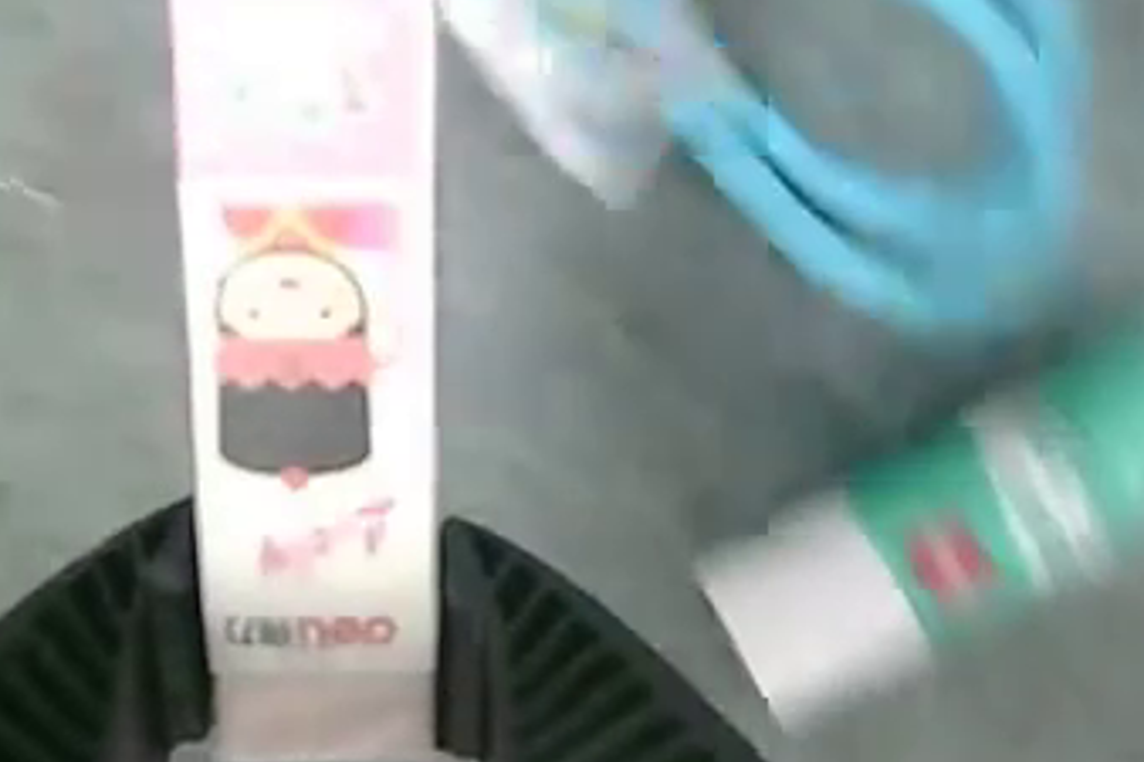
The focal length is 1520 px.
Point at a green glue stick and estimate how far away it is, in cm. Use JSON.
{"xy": [1034, 489], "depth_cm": 19.5}
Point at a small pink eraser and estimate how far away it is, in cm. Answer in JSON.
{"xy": [296, 286], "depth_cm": 11.3}
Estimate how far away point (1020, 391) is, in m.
0.208
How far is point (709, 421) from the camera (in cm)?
20.4
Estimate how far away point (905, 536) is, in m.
0.196
